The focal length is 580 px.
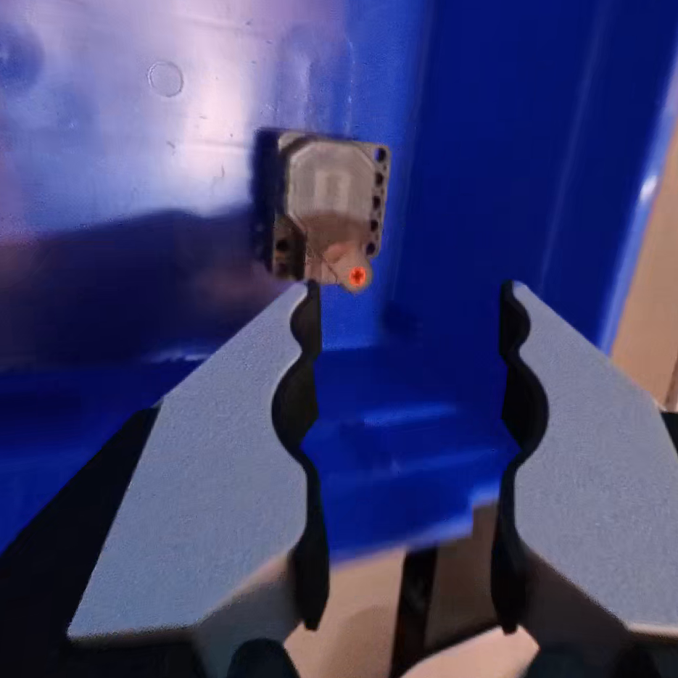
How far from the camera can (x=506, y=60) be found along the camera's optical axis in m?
0.172

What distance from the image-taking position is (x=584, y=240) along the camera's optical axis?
15.1 cm

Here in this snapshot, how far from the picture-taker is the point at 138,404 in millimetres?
189

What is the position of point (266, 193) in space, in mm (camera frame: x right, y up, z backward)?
(-22, 49, -200)

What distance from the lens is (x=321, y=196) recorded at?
18.7cm

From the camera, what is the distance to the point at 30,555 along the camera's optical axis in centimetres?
7.5

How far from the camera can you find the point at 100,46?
0.173 m

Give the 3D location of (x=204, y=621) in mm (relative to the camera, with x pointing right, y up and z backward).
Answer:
(-14, -30, -65)

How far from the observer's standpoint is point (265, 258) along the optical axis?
207mm

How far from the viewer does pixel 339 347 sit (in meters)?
0.237

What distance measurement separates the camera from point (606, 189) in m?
0.145
